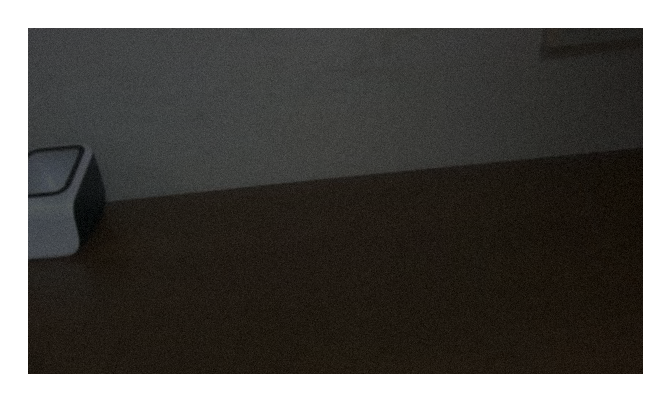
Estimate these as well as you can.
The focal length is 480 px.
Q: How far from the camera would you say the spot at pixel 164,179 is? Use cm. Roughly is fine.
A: It's about 61 cm away.
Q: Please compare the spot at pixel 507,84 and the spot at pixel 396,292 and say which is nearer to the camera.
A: The spot at pixel 396,292, by the look of it.
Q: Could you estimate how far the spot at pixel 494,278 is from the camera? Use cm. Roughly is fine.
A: The spot at pixel 494,278 sits about 42 cm away.
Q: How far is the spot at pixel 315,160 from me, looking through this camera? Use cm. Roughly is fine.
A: Close to 63 cm.
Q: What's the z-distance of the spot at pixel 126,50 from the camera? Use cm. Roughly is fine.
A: 54 cm or so.
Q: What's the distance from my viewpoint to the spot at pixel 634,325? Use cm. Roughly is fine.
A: 36 cm.
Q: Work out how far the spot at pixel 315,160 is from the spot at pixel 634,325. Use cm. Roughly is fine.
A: My estimate is 39 cm.
